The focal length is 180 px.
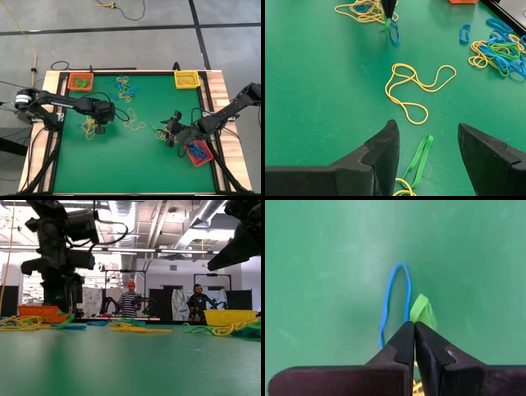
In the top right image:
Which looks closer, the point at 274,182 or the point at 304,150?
the point at 274,182

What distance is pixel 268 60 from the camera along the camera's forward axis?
0.307m

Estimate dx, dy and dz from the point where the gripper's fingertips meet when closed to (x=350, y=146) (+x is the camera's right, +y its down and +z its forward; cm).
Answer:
(-7.7, 4.1, 11.8)

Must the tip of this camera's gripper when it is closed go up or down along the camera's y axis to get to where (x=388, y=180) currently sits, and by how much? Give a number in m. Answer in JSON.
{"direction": "down", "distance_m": 0.017}

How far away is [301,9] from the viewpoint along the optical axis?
40.7 cm

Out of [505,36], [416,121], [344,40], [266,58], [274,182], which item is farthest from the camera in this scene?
[505,36]

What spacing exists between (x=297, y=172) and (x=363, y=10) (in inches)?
17.53

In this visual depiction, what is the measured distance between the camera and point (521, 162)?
56 mm

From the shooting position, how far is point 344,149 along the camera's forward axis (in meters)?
0.223

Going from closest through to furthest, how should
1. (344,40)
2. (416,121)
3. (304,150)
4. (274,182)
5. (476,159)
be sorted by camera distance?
1. (274,182)
2. (476,159)
3. (304,150)
4. (416,121)
5. (344,40)

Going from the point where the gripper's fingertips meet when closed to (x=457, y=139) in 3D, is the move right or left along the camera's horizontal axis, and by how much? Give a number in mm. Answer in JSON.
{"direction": "right", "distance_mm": 64}

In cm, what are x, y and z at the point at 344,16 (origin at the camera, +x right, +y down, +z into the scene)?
(-11.2, -18.1, 40.5)

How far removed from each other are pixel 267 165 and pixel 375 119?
0.129m

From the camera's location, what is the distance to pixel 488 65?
1.126 ft

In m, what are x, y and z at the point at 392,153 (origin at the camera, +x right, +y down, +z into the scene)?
(-0.001, 0.025, 0.082)

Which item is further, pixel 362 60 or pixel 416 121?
pixel 362 60

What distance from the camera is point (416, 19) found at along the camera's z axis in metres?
0.425

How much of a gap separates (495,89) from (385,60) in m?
0.208

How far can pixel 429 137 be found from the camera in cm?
22.3

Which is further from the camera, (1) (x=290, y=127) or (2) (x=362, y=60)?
(2) (x=362, y=60)

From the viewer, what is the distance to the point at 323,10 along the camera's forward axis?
16.24 inches

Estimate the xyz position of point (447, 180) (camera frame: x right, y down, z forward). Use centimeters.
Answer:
(6.3, 9.9, 20.6)

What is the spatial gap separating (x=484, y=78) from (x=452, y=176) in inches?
7.84

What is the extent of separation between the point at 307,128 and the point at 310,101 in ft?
0.147

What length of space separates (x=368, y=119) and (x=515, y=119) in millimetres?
230

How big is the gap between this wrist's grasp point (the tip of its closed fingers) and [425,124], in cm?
14.7

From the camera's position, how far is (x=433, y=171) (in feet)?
0.693
